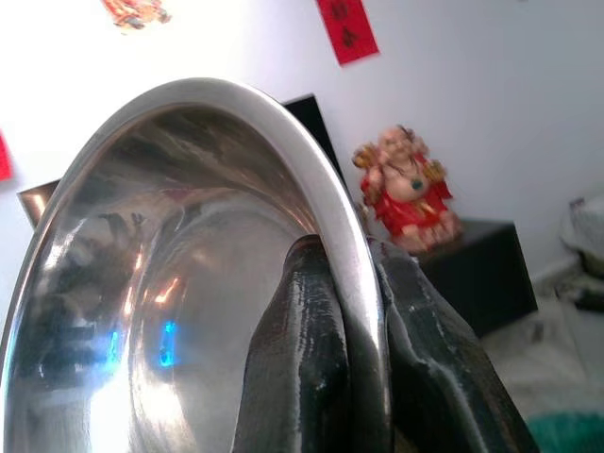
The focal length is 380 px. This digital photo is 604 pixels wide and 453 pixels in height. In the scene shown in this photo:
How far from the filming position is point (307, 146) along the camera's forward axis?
0.253 feet

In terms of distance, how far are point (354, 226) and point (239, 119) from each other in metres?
0.039

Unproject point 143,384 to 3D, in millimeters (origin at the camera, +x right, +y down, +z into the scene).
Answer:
(-66, 68, 160)

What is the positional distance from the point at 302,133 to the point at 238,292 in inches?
2.96

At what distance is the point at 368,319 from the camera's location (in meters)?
0.063

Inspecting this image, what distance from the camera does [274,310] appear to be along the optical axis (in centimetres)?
6.6

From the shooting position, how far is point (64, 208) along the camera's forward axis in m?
0.151

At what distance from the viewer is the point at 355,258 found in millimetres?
68

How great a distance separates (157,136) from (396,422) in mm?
109

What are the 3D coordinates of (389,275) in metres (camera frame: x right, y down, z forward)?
(0.016, 0.010, 0.071)

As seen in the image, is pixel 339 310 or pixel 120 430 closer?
pixel 339 310

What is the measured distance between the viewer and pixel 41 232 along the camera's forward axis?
153 mm

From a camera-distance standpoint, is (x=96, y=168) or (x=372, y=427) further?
(x=96, y=168)

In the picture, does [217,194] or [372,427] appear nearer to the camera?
[372,427]

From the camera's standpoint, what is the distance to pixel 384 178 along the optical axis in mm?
1201

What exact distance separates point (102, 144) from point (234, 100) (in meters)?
0.071

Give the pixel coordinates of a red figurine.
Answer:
[406,193]

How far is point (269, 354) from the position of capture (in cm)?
5.9
